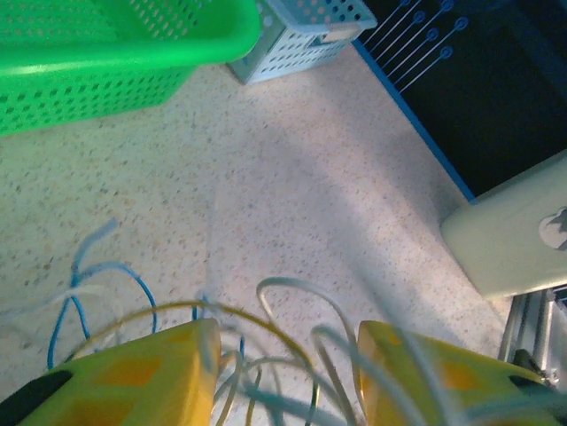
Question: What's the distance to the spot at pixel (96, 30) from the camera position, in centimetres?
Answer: 27.6

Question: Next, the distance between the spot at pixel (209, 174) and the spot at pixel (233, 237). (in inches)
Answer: 2.2

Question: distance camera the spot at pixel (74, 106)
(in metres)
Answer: 0.200

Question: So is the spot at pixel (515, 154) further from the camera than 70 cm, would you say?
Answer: No

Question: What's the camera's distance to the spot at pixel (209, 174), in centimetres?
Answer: 28.0

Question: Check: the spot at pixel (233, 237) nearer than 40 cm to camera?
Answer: Yes

